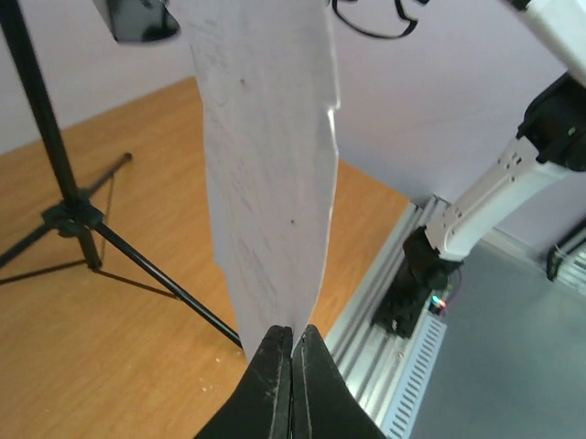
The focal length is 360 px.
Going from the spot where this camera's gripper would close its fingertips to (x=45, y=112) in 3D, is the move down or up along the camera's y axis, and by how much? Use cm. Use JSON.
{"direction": "up", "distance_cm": 13.4}

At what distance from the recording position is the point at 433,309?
652 mm

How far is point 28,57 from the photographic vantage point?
0.302m

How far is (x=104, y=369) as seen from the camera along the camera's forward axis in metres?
0.481

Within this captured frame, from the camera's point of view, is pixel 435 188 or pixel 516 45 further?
pixel 435 188

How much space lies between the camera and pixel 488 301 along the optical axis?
2.270ft

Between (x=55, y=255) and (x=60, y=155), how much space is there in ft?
0.878

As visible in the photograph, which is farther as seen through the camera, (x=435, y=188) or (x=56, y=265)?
(x=435, y=188)

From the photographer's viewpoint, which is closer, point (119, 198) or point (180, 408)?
point (180, 408)

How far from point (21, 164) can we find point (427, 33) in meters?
0.822

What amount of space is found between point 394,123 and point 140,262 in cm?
63.2

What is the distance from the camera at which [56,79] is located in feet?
2.305

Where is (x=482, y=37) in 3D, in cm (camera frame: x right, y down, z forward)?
(35.0, -32.8, 64.7)

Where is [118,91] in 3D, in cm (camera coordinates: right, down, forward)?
(-40.5, -29.8, 84.0)

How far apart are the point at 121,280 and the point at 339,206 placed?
17.81 inches

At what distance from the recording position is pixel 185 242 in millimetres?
641

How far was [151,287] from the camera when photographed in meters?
0.571

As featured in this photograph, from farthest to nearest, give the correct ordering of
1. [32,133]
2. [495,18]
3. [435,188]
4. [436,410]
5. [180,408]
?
[435,188] → [32,133] → [495,18] → [436,410] → [180,408]

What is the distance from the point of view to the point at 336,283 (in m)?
0.652

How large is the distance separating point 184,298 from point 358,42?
63.6cm

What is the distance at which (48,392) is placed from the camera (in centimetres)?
44.9

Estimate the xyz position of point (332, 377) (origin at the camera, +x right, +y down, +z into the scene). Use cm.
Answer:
(0.8, 2.9, 6.5)

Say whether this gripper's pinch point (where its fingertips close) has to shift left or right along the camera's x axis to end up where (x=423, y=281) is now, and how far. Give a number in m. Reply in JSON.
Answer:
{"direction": "right", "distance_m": 0.212}

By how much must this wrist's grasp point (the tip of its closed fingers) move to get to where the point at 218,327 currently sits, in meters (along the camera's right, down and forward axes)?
(-0.100, 0.121, 0.401)

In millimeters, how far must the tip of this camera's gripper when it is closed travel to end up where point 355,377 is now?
507

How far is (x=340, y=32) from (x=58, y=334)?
768 mm

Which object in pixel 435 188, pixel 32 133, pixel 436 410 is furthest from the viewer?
pixel 435 188
